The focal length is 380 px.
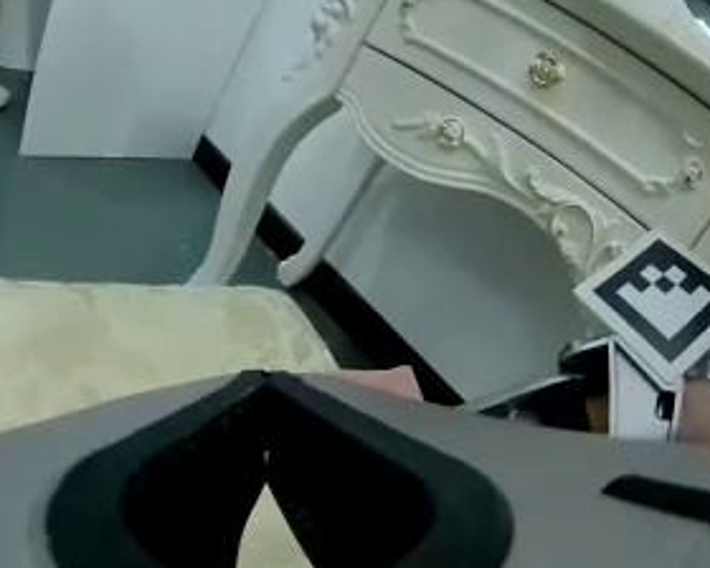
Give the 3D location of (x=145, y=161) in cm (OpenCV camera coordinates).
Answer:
(-63.8, -36.2, 100.9)

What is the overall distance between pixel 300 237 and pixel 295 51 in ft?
1.71

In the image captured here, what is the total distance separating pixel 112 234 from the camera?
0.75m

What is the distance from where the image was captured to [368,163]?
0.79 metres

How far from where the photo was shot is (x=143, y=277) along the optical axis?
735 mm

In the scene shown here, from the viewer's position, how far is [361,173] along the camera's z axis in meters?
0.80

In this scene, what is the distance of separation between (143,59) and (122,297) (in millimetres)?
907

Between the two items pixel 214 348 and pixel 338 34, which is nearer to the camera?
pixel 214 348

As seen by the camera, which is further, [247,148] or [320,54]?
[247,148]

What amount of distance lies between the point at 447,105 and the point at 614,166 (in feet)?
0.55

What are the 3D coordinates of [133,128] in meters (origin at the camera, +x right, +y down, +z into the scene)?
(-0.627, -0.430, 0.900)

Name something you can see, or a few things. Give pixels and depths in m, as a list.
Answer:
- seat (72, 341): 0.158 m

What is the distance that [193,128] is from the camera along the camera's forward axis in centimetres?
107.9

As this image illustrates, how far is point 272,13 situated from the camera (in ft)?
2.95

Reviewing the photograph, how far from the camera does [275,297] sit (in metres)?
0.29

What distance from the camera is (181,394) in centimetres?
9.3

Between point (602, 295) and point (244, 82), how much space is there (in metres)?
1.12

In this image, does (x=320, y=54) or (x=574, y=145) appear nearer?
(x=574, y=145)
